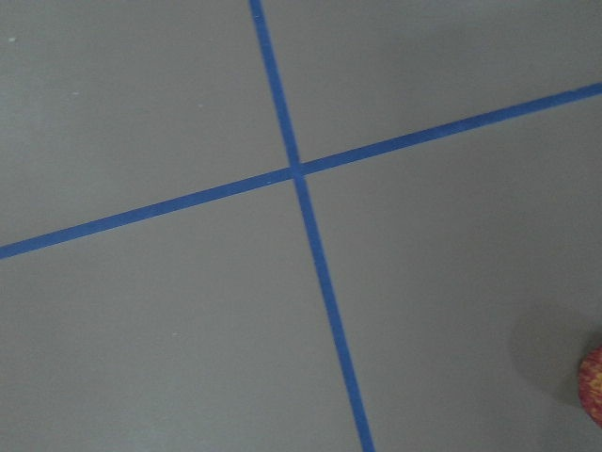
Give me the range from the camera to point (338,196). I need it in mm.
Approximately 363 millimetres
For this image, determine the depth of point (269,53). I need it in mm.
Approximately 362 millimetres
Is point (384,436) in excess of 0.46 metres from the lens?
Nope
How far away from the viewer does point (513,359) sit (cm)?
Approximately 36.3 centimetres
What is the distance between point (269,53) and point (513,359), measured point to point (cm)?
Approximately 32.5 centimetres
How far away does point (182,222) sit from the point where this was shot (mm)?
Approximately 364 millimetres
